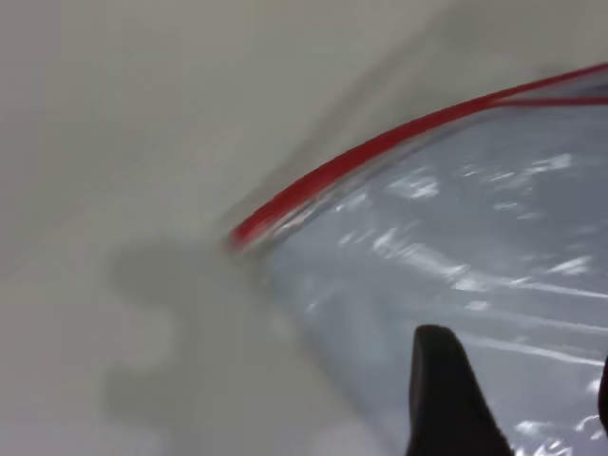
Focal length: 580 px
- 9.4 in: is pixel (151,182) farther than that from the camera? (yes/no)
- yes
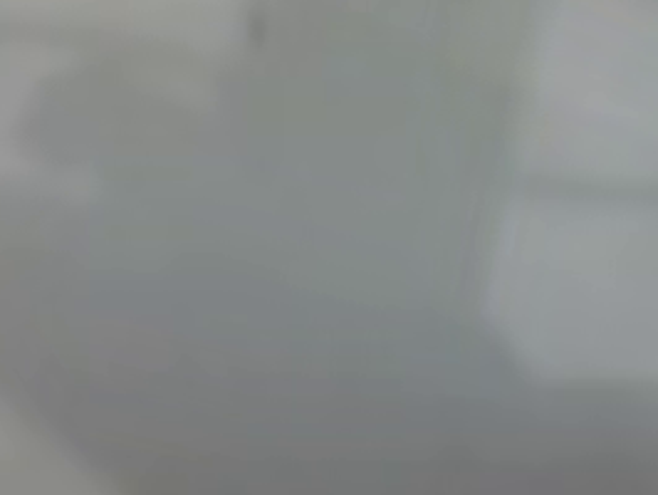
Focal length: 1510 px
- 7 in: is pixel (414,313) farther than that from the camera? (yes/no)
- yes
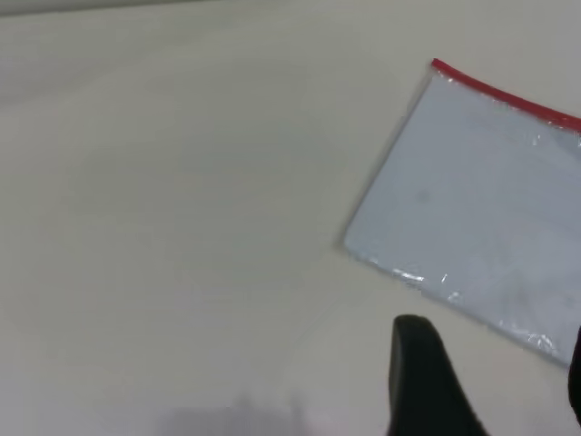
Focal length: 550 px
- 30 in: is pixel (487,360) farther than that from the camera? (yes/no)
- no
